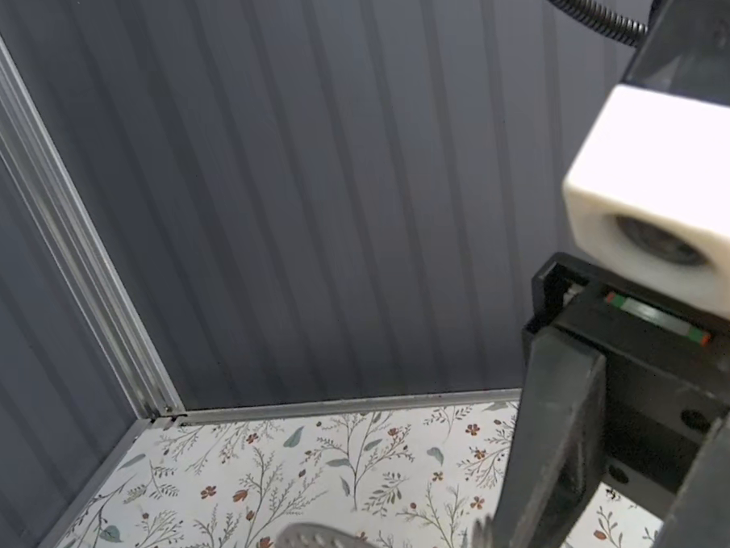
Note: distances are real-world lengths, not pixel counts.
Between pixel (702, 200) and pixel (432, 248), how far is it?
Answer:
56.1 cm.
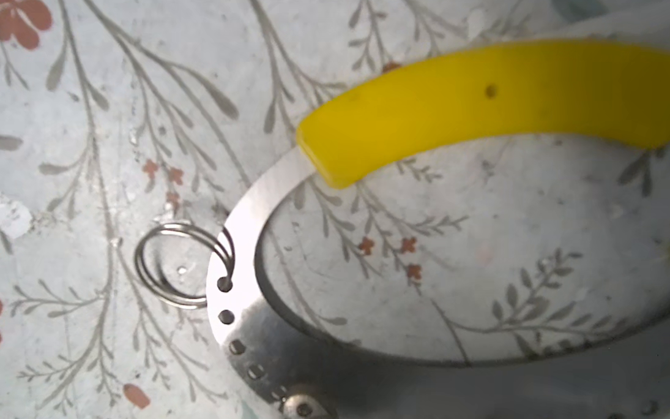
Between pixel (583, 54) and the table at (49, 160), how far is it?
Answer:
12.0 cm.
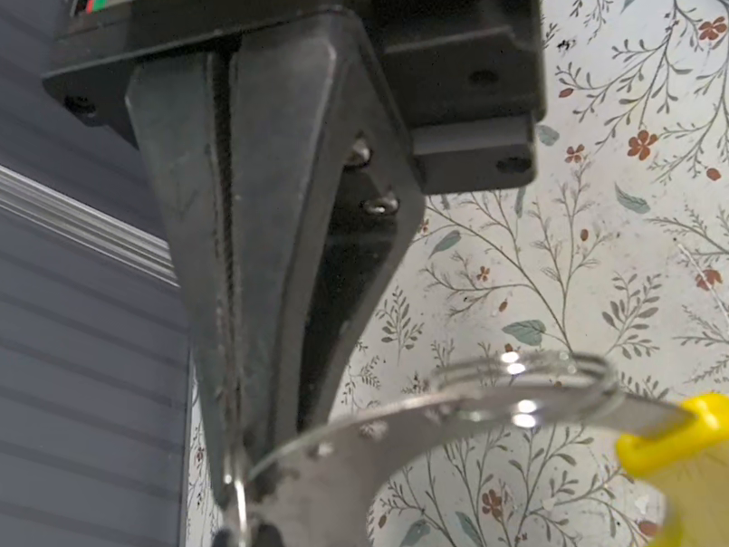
Between pixel (174, 39) and pixel (687, 174), how far is it?
Answer:
37.1 cm.
